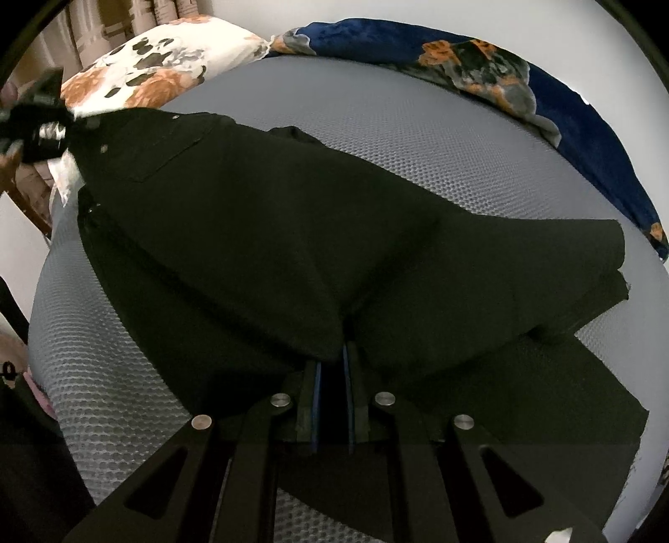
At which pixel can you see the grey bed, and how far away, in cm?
[418, 137], 25.2 cm

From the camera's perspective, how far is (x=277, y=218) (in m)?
0.142

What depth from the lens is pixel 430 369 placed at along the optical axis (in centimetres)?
11.4

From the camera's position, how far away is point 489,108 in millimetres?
310

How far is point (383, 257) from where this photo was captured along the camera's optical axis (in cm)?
13.9

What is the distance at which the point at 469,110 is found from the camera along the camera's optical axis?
0.982 ft

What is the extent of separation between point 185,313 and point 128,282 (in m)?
0.060

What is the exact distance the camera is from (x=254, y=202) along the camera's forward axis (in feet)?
0.490

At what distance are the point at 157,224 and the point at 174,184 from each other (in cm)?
3.6

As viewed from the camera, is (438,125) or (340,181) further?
(438,125)

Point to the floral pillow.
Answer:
(159,79)

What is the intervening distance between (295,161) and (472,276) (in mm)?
132

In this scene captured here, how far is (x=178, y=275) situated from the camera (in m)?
0.138

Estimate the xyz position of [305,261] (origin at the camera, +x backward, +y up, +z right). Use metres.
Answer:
(-0.132, 0.012, -0.014)

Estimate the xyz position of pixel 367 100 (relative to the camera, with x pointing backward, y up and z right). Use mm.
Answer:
(-294, 258, 48)

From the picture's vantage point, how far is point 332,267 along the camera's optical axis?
0.439 ft

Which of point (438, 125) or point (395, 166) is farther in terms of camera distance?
point (438, 125)

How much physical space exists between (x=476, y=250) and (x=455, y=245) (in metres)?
0.014

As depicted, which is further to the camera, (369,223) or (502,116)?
(502,116)

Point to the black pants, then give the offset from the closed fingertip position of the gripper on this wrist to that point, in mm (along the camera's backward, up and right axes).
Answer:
(267, 234), offset (-10, 64, -38)
